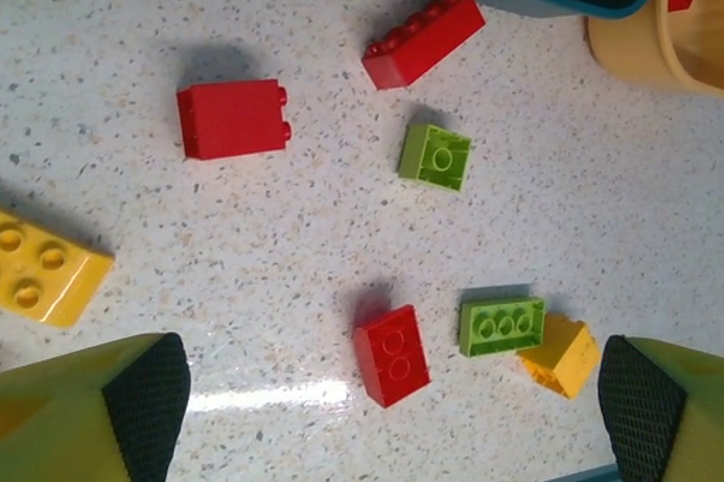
If a sensor reports each object's distance from the lens in meters, which reading would be lower, the yellow lego located at (0, 260) or the small green lego located at (494, 325)?
Options: the yellow lego | the small green lego
Answer: the yellow lego
With image rows numbered from the top starting at zero, is the row number of the small green lego located at (494, 325) smaller than that of the red lego located at (416, 45)?
Options: no | yes
Answer: no
If a scanner bar swept this photo starting at its right side, which would it pass over sooner, the yellow lego located at (0, 260) or the red lego located at (416, 45)?
Options: the red lego | the yellow lego
Answer: the red lego
Viewing this image upside down (turned, not mirrored), which side of the small green lego located at (494, 325) is the yellow lego located at (0, 260) on, right or left?
Options: right | left
Answer: right
If a torch held at the camera lights two identical objects, which ends up lit more weakly, the small green lego located at (494, 325) or the yellow lego located at (0, 260)?
Options: the small green lego | the yellow lego
Answer: the small green lego
If the robot kept only the left half of the image, would the small green lego located at (494, 325) still be visible?
Options: no | yes
Answer: no
